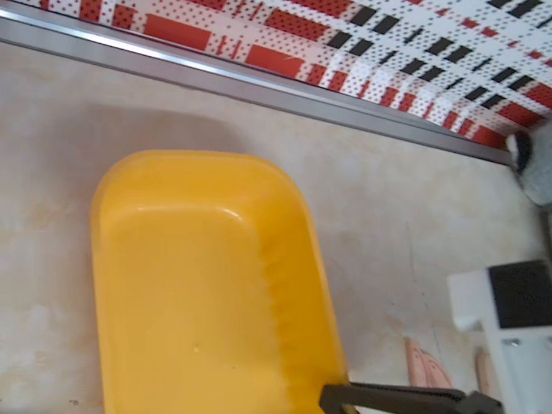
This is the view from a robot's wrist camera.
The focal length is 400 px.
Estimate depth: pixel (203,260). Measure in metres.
0.324 m
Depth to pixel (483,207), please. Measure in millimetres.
578 mm
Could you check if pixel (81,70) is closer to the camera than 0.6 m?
yes
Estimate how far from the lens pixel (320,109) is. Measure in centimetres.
48.6 cm
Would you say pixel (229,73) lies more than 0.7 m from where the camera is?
no
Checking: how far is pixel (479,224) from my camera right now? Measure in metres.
0.558 m
